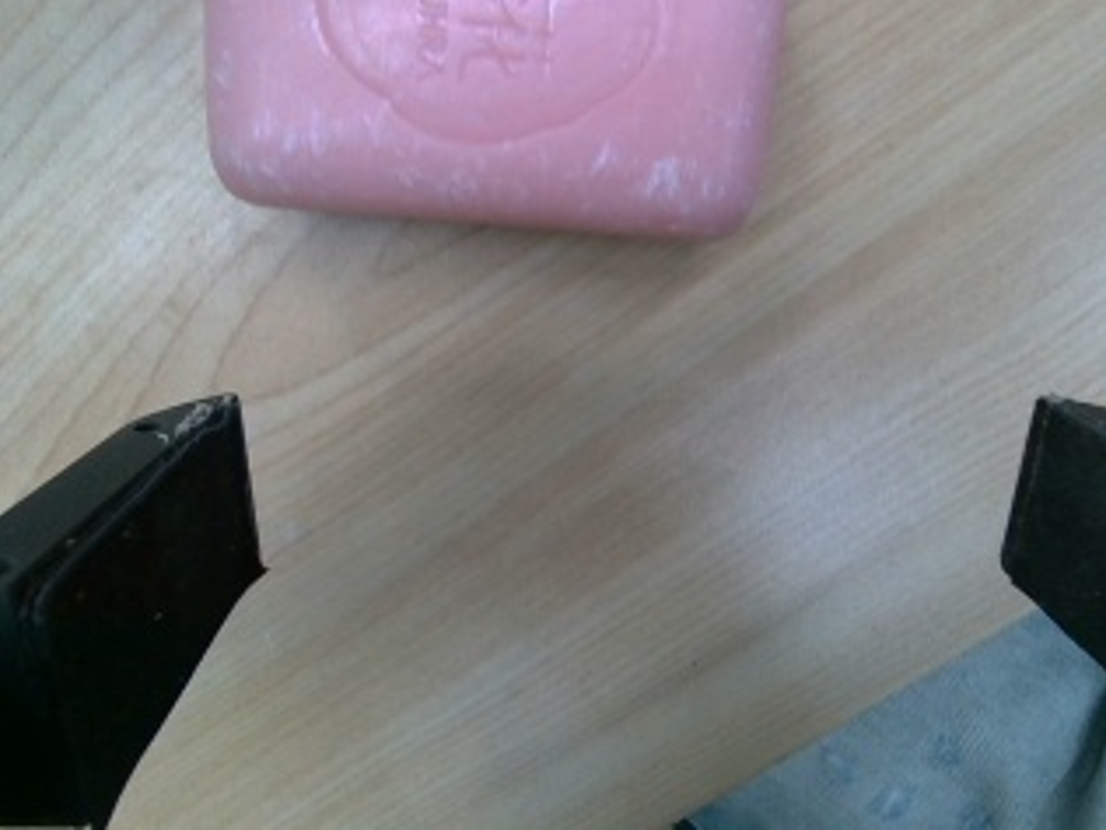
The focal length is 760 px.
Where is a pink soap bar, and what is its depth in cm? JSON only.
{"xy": [519, 106], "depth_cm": 9.7}
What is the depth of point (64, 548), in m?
0.062
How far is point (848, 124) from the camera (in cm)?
12.5
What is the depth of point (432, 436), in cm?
14.0
